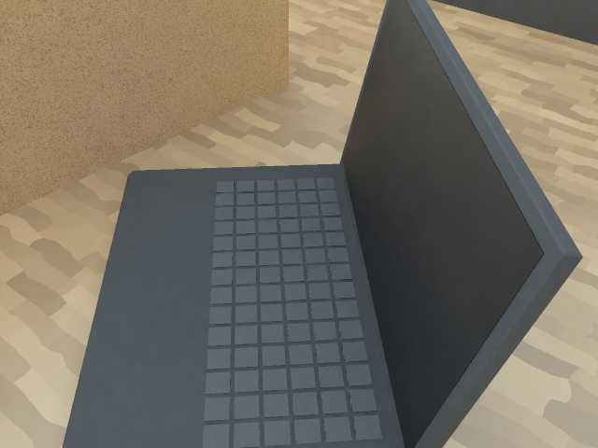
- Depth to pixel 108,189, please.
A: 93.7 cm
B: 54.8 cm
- B: 54.8 cm
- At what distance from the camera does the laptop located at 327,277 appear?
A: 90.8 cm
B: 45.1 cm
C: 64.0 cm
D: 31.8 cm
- B: 45.1 cm
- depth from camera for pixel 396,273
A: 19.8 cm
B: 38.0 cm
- B: 38.0 cm
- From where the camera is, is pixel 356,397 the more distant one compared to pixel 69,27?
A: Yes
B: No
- B: No
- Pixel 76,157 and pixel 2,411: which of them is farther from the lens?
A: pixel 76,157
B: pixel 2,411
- A: pixel 76,157
